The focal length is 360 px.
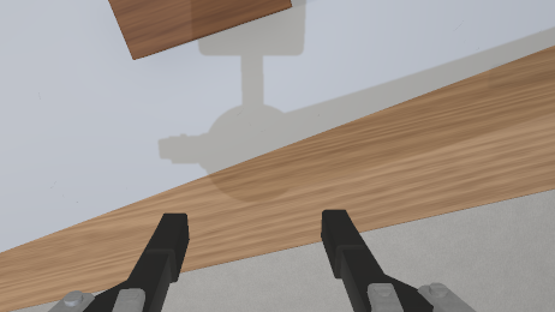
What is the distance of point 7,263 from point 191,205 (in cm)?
17.3

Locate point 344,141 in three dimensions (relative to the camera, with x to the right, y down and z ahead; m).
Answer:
(0.051, -0.011, 0.285)

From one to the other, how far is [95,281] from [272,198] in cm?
17.6

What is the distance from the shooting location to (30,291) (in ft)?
1.026

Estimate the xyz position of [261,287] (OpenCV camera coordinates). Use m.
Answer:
(-0.058, 0.457, 1.254)

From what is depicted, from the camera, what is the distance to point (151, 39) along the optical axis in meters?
0.225

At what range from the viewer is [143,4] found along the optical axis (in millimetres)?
218

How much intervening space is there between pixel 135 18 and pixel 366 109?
17.2 centimetres

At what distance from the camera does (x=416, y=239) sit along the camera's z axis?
1.227 m

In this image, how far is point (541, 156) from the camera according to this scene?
30.1 centimetres

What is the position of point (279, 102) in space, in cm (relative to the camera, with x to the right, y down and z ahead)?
(0.1, -3.9, 27.1)

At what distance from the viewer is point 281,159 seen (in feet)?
0.940

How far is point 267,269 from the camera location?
1231 millimetres

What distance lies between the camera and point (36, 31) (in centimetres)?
24.2

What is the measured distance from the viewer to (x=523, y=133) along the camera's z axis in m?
0.293
